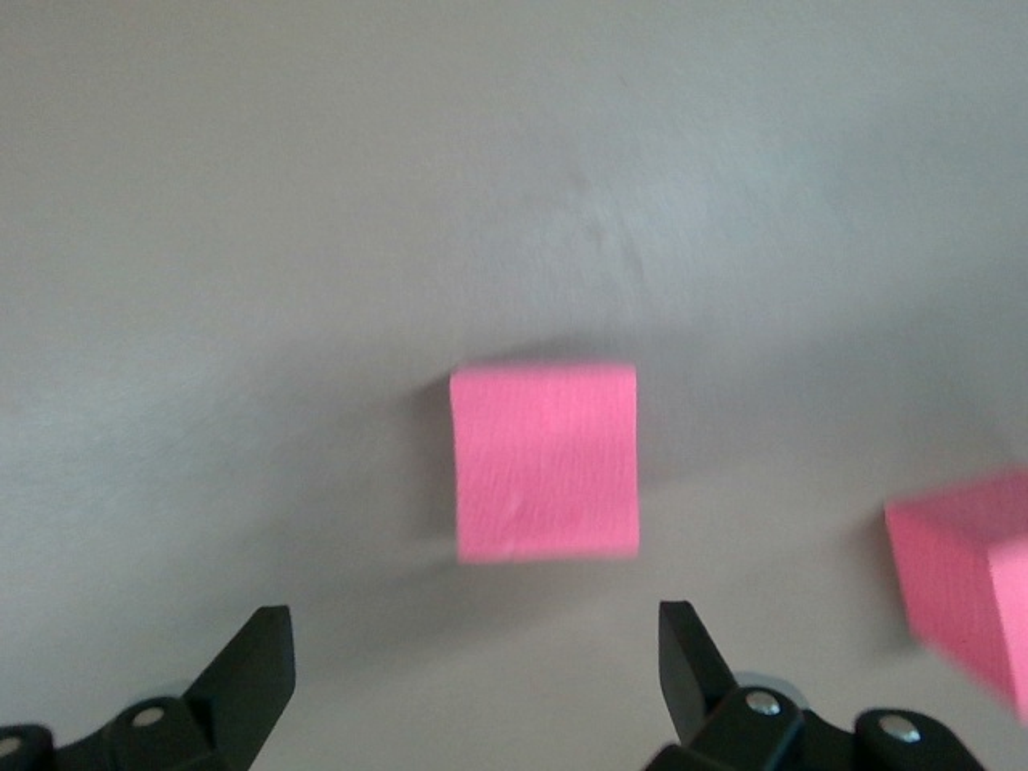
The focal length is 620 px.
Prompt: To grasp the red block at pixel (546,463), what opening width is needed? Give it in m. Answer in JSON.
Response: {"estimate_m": 0.058}

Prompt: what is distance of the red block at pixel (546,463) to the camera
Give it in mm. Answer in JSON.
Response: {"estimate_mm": 199}

